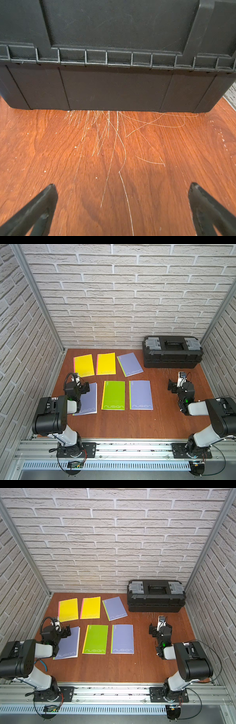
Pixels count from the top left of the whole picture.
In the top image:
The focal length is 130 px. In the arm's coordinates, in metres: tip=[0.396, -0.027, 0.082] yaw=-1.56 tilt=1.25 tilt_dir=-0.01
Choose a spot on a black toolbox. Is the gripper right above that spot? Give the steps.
Black toolbox: at (114, 88)
Spot straight below the gripper: (121, 216)
Error right in the image ≈ -0.018 m
Error up in the image ≈ 0.150 m
Image right, in the arm's axes = (cos(yaw), sin(yaw)) = (cos(-1.56), sin(-1.56)) = (0.011, -1.000)
Image up, in the arm's axes = (-sin(yaw), cos(yaw)) = (1.000, 0.011)
Move = error right × image right + error up × image up = -0.018 × (0.011, -1.000) + 0.150 × (1.000, 0.011) = (0.150, 0.020) m
Target = tip + move = (0.396, -0.027) + (0.150, 0.020) = (0.546, -0.007) m
Distance to move = √(0.150² + 0.020²) = 0.151 m
Lined up (within 0.02 m)? 0.151 ≥ 0.02, so no
